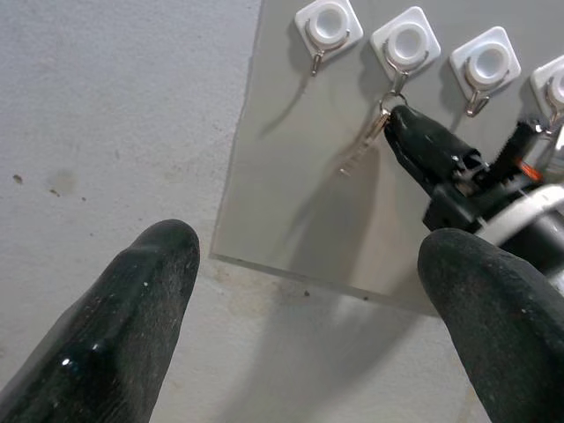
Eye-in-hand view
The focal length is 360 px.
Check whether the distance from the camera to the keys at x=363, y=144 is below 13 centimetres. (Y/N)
N.
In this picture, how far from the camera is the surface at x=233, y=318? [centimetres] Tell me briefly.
Approximately 32.8 centimetres.
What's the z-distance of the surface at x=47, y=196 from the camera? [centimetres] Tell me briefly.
The surface at x=47, y=196 sits about 31.4 centimetres away.
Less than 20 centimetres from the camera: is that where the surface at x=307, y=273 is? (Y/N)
N.
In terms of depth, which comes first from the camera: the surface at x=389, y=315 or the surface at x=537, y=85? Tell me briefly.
The surface at x=537, y=85 is closest.
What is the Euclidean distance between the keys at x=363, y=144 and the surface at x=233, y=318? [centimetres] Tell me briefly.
Roughly 19.3 centimetres.
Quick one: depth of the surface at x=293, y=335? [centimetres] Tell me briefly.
Approximately 32.9 centimetres.
